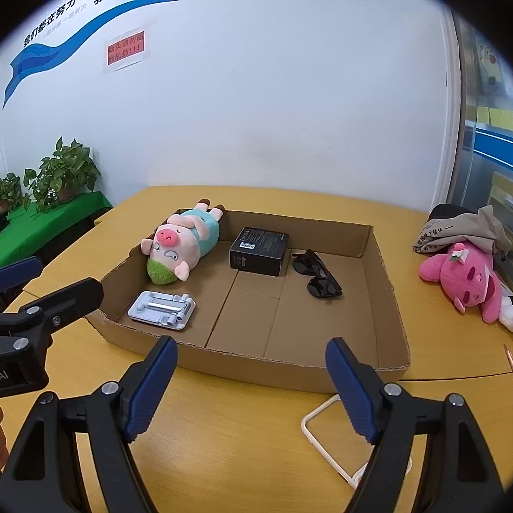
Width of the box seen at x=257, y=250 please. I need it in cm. Around 10.2 centimetres
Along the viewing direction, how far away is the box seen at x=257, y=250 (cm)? Around 45.5 centimetres
